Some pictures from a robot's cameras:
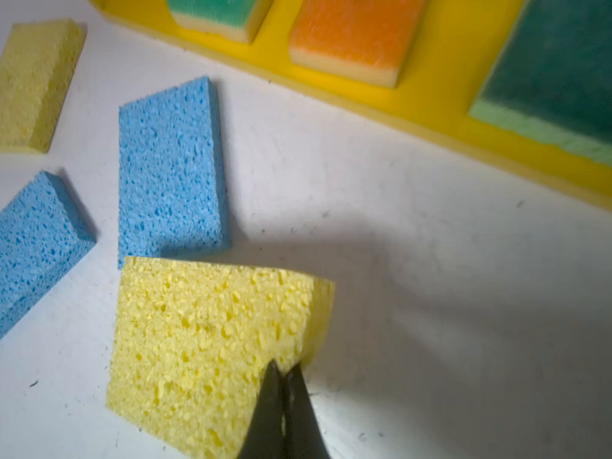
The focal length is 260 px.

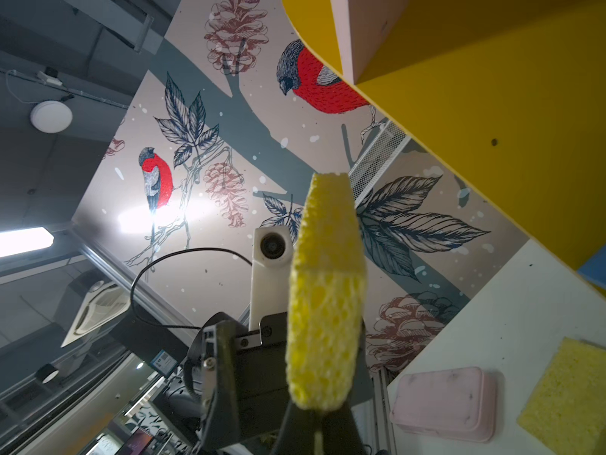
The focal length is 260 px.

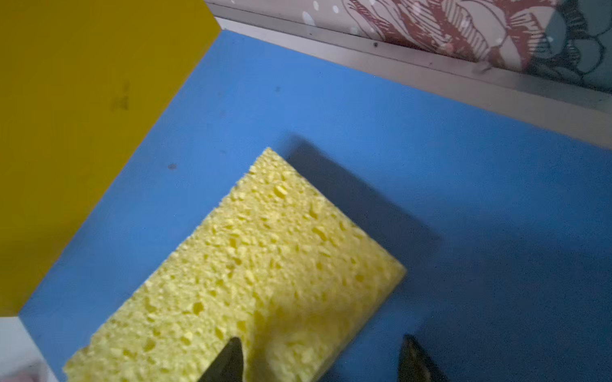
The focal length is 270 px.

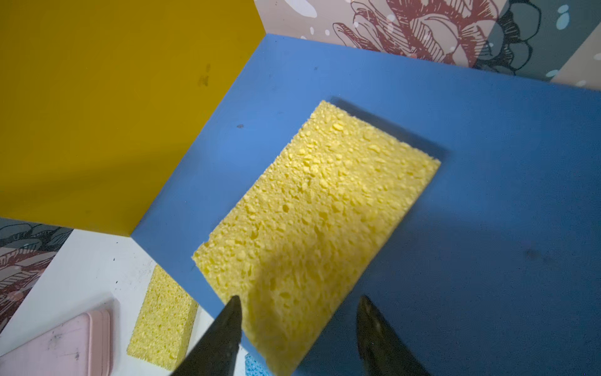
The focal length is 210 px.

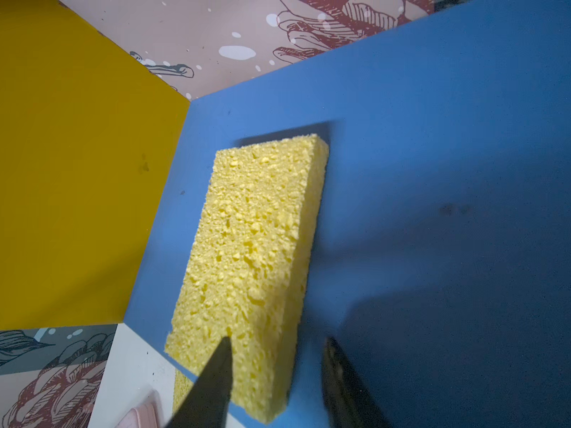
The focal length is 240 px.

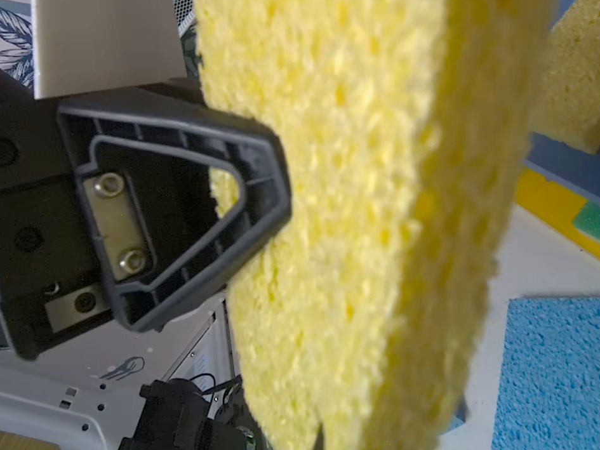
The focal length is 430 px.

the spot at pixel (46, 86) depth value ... 0.136 meters.
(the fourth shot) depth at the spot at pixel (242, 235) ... 0.118 meters.
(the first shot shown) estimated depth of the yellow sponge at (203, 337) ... 0.104 meters.
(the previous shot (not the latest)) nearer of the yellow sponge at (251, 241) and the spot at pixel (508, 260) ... The spot at pixel (508, 260).
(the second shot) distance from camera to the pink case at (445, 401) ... 0.392 meters.
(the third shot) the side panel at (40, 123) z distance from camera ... 0.138 meters.
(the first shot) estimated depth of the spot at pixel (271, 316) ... 0.093 meters.
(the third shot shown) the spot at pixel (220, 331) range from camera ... 0.105 meters.
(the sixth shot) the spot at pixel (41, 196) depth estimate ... 0.131 meters.
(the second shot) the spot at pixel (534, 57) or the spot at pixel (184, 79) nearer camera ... The spot at pixel (534, 57).
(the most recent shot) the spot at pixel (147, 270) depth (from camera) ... 0.133 meters.
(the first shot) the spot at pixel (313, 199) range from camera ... 0.165 meters.
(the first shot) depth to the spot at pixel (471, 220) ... 0.150 meters.
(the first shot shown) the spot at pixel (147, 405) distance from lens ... 0.108 meters.
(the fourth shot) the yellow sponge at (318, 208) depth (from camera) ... 0.113 meters.
